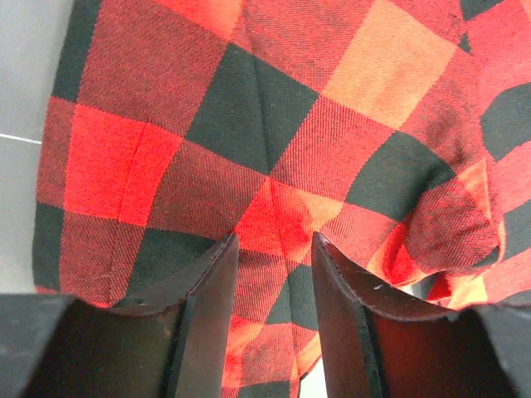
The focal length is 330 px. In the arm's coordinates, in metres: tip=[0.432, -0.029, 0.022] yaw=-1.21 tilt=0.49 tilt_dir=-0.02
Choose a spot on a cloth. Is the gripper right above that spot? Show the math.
Cloth: pixel (366, 123)
Spot straight below the gripper: (270, 238)
Offset right in the picture ≈ 0.042 m
Offset up in the picture ≈ 0.052 m
Picture right, in the arm's axes = (cos(yaw), sin(yaw)) = (cos(-1.21), sin(-1.21)) = (0.353, -0.936)
Picture up, in the arm's axes = (-sin(yaw), cos(yaw)) = (0.936, 0.353)
Move = offset right * picture right + offset up * picture up = 0.042 * (0.353, -0.936) + 0.052 * (0.936, 0.353) = (0.063, -0.021) m
Target = tip + move = (0.432, -0.029) + (0.063, -0.021) = (0.495, -0.050) m
Length of the move = sqrt(0.063^2 + (-0.021)^2) = 0.066 m
Lined up (within 0.02 m)? 0.066 >= 0.02, so no
